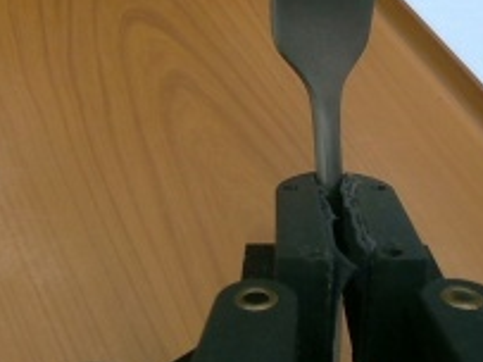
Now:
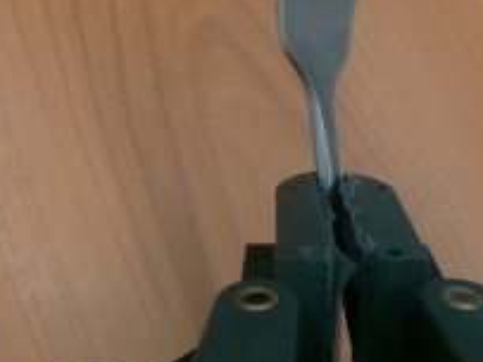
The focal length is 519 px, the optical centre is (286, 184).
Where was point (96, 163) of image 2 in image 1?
[91, 180]
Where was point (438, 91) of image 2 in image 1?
[358, 111]
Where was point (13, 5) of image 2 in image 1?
[24, 72]
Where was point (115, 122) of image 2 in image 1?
[105, 150]
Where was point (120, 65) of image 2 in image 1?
[107, 109]
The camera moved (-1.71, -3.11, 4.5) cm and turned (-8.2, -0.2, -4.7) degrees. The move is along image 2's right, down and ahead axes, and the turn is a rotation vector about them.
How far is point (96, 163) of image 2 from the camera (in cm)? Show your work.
In image 1: (91, 180)
Lens distortion: small
Corrected for the turn = (91, 180) rotated by (8.2, 0.2, 4.7) degrees = (94, 89)
Parallax in y = 89 − 163 = -74 px
Pixels from centre = 89 − 184 = -95 px
Depth = (focal length × move down − pixels from centre × move ahead) ÷ parallax = (519 × (-3.11) − (-95) × 4.5) ÷ (-74) = (-1614.09 − (-427.5)) ÷ (-74) = -1186.59 ÷ (-74) = 16.0 cm
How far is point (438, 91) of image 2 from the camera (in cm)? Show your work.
In image 1: (358, 111)
Lens distortion: small
Corrected for the turn = (358, 111) rotated by (8.2, 0.2, 4.7) degrees = (371, 40)
Parallax in x = 371 − 438 = -67 px
Pixels from centre = 371 − 286 = 85 px
Depth = (focal length × move right − pixels from centre × move ahead) ÷ parallax = (519 × (-1.71) − 85 × 4.5) ÷ (-67) = (-887.49 − 382.5) ÷ (-67) = -1269.99 ÷ (-67) = 19.0 cm
